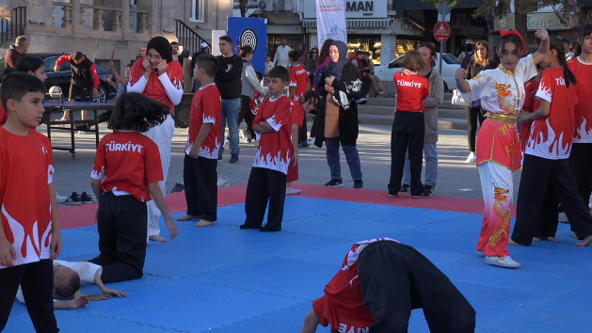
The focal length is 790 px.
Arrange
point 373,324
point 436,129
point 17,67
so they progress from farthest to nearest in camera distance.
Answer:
point 436,129, point 17,67, point 373,324

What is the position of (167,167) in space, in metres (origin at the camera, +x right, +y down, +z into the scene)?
(-1.22, 0.01, 7.52)

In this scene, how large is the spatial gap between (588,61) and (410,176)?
10.2 feet

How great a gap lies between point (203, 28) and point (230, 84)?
20.2 m

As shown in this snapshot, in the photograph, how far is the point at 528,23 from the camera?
32.0m

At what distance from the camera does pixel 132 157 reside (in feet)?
18.8

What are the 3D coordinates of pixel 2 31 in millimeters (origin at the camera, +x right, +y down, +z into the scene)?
(-9702, -4462, 26477)

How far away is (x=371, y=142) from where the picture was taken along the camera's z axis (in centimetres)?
1672

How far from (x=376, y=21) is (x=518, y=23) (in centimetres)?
1265

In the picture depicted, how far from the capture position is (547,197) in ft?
24.3

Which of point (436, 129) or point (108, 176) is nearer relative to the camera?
point (108, 176)

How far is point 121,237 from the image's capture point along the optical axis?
5899mm

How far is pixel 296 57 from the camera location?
48.6 ft

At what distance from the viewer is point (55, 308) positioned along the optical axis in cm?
519

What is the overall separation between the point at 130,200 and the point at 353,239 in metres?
2.45

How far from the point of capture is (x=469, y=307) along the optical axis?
3553 mm

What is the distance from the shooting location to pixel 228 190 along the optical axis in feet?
34.2

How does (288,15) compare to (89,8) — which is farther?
(288,15)

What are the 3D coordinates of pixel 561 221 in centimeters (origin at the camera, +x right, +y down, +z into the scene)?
(289, 60, 851)

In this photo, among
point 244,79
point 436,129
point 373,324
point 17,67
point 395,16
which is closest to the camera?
point 373,324

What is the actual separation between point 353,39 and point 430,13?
4127mm

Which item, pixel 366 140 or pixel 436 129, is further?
pixel 366 140

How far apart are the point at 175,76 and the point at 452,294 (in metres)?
4.61
